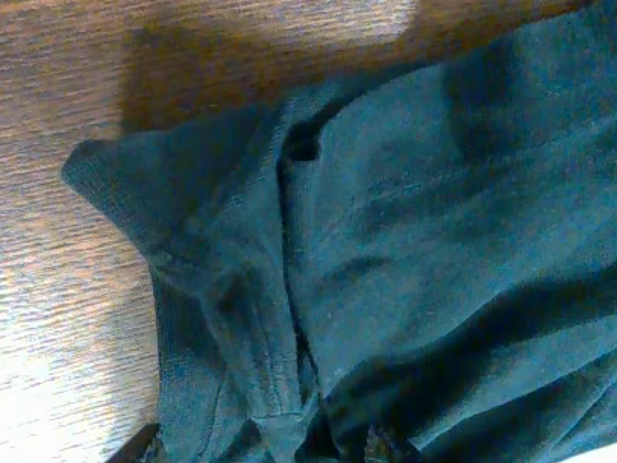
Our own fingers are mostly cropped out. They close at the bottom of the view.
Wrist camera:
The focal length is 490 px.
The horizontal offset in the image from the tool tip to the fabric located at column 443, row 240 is 5 centimetres to the right.
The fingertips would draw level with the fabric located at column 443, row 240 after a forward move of 6 centimetres.
